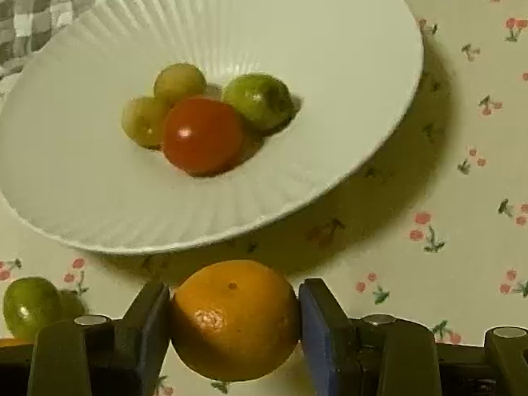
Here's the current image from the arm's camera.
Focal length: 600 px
For the white plate @ (312, 22) versus the red fruit @ (201, 130) in the camera frame, the vertical direction is up.
As the camera sees it, getting the yellow-green fruit @ (187, 76) to the red fruit @ (201, 130) takes a move of 0.010 metres right, 0.029 metres down and 0.042 metres back.
The red fruit @ (201, 130), as compared with the white plate @ (312, 22), is found further to the left in the image.
In camera directions, the green fruit @ (263, 101) must be moved to the yellow-green fruit @ (187, 76) by 0.038 metres left, 0.015 metres up and 0.030 metres forward.
